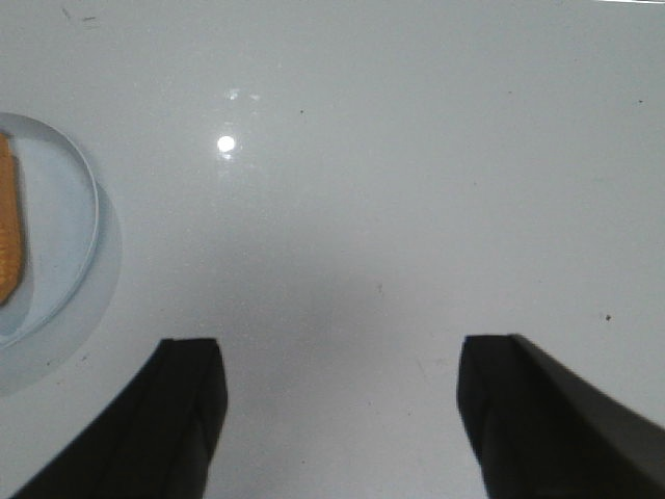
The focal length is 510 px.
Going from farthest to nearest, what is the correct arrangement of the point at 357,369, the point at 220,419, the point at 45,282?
the point at 45,282 > the point at 357,369 > the point at 220,419

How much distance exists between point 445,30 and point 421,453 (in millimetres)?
322

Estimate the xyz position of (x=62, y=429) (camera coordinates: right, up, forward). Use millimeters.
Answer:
(-166, -120, 323)

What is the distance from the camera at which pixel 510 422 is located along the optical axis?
0.275 ft

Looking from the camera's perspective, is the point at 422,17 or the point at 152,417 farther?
the point at 422,17

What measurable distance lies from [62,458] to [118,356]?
0.284m

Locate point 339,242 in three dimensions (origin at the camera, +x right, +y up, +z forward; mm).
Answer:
(7, -4, 361)

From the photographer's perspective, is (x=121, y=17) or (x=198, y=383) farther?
(x=121, y=17)

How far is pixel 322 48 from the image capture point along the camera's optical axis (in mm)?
417

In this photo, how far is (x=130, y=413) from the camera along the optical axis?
8.5 cm

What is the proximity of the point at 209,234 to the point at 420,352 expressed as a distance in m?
0.167

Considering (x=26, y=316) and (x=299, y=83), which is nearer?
(x=26, y=316)

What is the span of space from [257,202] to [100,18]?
0.709 feet

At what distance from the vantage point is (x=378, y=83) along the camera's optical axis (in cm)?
40.6

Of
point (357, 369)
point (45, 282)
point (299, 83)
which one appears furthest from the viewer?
point (299, 83)

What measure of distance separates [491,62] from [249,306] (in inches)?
10.57

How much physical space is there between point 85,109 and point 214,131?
10.3 cm

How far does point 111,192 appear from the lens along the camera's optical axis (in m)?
0.376

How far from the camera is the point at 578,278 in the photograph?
351mm

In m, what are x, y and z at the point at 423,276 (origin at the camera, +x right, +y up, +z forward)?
(0.065, -0.027, 0.353)

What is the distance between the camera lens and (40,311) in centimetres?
34.8

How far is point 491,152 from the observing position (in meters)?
0.384

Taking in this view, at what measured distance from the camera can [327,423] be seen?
32.2 centimetres
